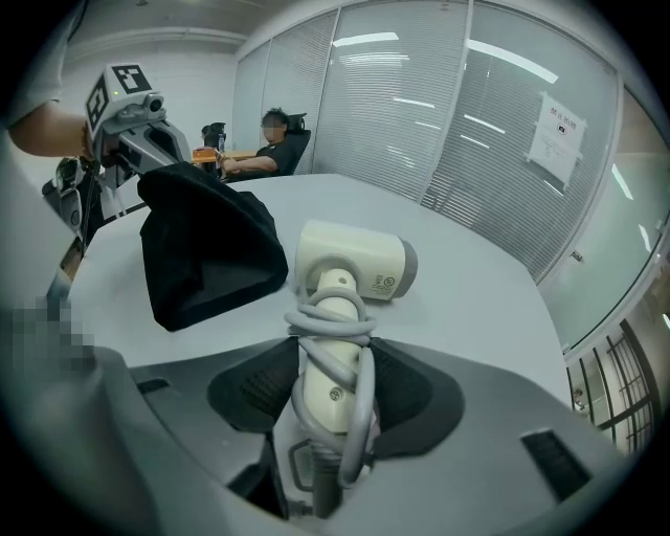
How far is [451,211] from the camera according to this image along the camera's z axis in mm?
887

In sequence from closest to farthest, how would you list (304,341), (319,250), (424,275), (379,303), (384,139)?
(304,341) < (319,250) < (379,303) < (424,275) < (384,139)

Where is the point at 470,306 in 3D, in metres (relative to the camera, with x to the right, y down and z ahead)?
(0.196, 0.060, 0.189)

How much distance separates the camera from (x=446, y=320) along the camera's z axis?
164 mm

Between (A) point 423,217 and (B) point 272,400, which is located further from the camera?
(A) point 423,217

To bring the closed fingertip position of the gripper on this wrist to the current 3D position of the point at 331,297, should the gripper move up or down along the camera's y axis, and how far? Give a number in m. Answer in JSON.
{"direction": "up", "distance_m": 0.031}

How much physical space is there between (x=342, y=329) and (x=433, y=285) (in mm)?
186

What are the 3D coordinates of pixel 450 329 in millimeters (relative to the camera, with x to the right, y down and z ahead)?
(133, 74, 155)

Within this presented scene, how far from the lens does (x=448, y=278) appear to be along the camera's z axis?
22.9 centimetres

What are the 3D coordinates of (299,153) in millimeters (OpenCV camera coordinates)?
(-274, -839, 1030)

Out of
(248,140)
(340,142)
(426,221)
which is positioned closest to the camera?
(426,221)

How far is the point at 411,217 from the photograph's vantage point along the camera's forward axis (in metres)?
0.429

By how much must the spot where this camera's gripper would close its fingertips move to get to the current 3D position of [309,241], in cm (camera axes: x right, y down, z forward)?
(-1.5, -7.3, 2.0)

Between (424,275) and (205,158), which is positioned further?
(205,158)

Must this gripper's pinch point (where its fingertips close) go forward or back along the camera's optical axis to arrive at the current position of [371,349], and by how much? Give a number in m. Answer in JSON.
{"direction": "back", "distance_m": 0.022}

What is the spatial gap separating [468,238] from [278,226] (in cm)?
54.1

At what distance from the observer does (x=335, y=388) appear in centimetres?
7.2

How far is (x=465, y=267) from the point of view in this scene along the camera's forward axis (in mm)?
270

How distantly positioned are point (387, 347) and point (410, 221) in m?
0.400

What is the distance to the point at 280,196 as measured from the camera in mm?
377

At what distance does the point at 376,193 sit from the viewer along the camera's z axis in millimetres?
576

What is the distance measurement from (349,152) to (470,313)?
136.8 centimetres

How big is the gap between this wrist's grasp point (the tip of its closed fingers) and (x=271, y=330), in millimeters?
53

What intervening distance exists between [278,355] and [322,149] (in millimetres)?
1605

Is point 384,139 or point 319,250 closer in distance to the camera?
point 319,250

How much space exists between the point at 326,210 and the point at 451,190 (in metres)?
0.964

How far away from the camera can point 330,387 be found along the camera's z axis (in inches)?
2.83
